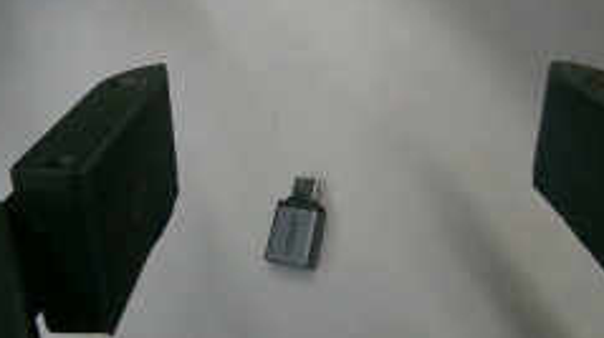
**Along its longest axis, how long is the small grey USB adapter at 294,243 in cm? Reply in plain English.**
Best guess, 2.5 cm.

**Edge to edge, how wide is the small grey USB adapter at 294,243 in cm? Reply in plain English.**
I'd put it at 1.4 cm.

**How much distance separates the camera from the small grey USB adapter at 294,243 in cm? Reply in plain English.**
Roughly 15.7 cm.

